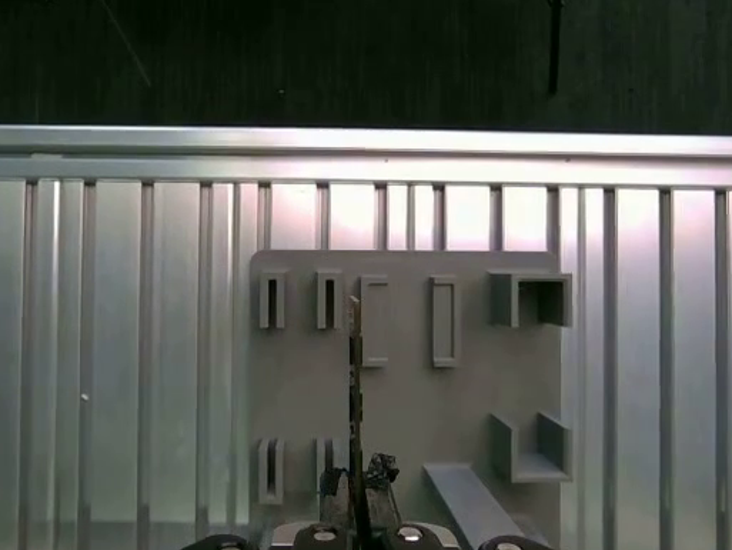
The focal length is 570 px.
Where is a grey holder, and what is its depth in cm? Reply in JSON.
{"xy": [540, 466], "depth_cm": 34.9}
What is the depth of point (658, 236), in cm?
38.8
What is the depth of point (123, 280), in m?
0.379
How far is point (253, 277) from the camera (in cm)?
37.7
